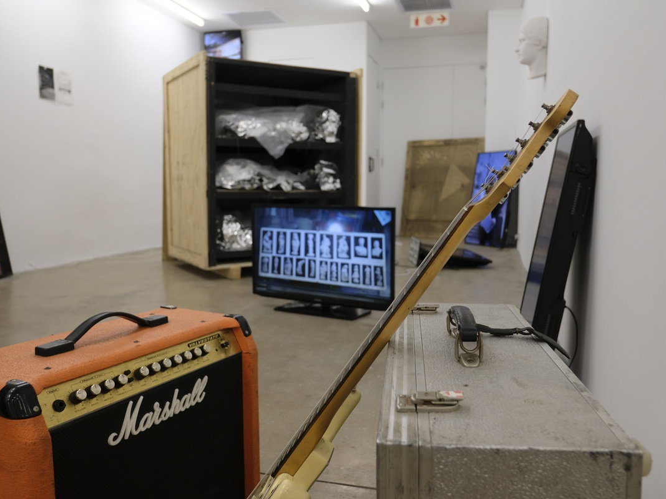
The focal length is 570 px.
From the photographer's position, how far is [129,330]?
121 centimetres

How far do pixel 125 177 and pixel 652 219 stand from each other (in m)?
5.72

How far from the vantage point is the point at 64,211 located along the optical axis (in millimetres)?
5186

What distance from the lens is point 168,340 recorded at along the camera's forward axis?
1144 mm

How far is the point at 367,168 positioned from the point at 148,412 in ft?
22.2

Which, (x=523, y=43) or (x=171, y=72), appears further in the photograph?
(x=171, y=72)

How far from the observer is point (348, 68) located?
7.46 meters

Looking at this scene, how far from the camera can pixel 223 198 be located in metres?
4.20

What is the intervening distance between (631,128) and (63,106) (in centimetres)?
508

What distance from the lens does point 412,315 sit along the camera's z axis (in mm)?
1342

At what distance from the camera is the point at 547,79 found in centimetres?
323

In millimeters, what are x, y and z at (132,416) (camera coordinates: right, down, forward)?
(-366, 306, 1038)

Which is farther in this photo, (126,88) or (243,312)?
(126,88)

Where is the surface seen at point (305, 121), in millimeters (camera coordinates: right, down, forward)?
(-213, -992, 4405)

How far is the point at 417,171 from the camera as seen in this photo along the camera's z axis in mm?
8071

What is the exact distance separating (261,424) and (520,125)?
5279 mm

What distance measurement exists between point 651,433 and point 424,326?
462mm

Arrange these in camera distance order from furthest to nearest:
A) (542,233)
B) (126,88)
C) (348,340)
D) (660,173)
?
(126,88) → (348,340) → (542,233) → (660,173)

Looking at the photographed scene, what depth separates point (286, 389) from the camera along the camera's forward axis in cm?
202

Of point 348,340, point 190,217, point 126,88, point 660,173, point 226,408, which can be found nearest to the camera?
point 660,173

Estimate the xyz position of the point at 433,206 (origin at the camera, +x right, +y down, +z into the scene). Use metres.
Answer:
(1.38, -0.59, 7.84)

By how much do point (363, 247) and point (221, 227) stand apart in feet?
5.80

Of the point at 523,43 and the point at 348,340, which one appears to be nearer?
the point at 348,340
